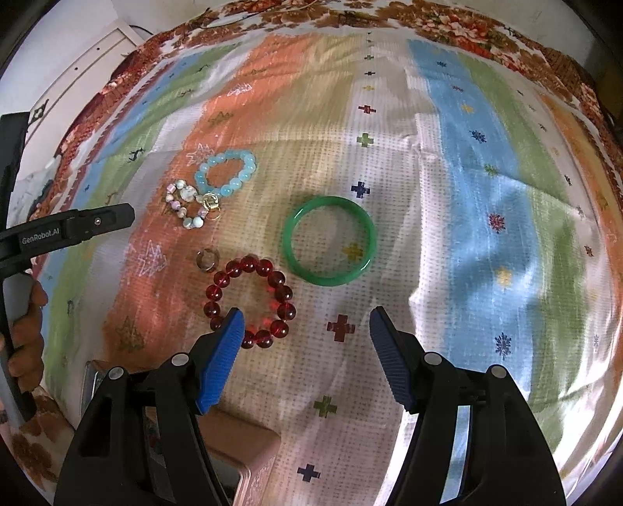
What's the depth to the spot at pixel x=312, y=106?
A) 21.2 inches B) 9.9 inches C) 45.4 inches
B

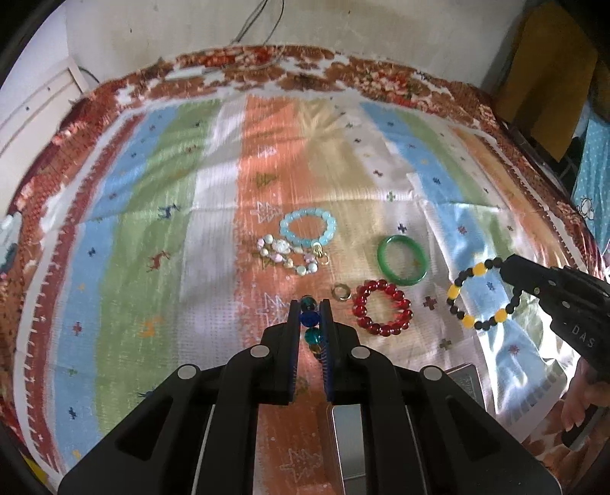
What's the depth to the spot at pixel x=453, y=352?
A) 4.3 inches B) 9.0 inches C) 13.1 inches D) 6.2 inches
B

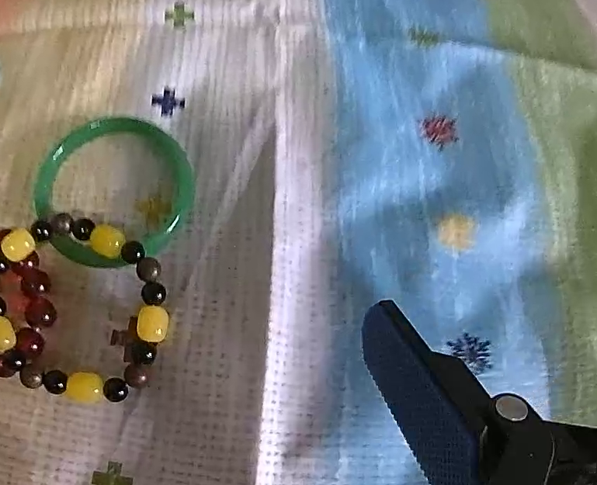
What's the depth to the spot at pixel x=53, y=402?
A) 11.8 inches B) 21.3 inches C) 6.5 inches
C

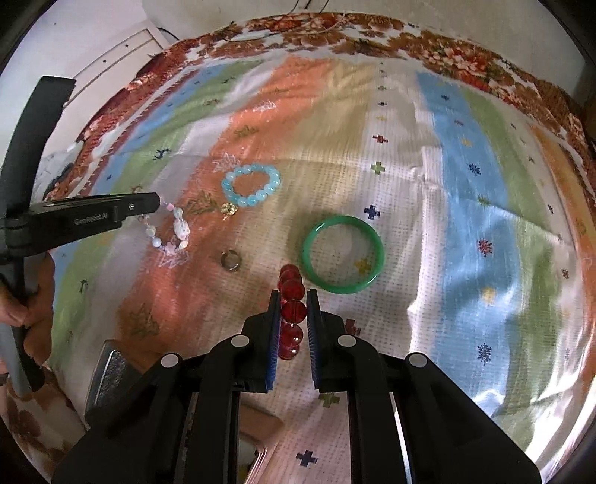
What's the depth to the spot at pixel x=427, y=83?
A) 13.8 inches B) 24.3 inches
A

